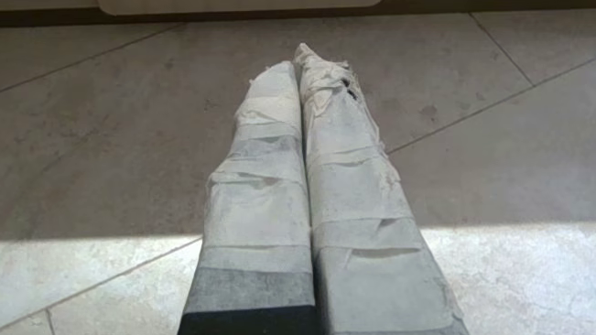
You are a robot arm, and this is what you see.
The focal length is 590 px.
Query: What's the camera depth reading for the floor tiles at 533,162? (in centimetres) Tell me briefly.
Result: Depth: 82.2 cm.
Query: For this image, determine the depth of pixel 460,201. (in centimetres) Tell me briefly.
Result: Around 79.0 cm.
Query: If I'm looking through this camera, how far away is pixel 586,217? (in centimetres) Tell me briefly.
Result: About 79.3 cm from the camera.
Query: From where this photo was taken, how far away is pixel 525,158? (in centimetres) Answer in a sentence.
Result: It's about 82.2 cm away.
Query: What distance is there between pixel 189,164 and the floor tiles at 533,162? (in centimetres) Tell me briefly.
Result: approx 46.2 cm
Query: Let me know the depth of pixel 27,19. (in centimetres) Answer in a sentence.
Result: Pixel 27,19 sits about 87.2 cm away.
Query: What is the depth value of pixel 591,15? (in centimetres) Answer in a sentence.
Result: Pixel 591,15 sits about 94.1 cm away.
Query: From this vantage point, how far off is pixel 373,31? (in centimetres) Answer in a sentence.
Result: I'd say 90.8 cm.
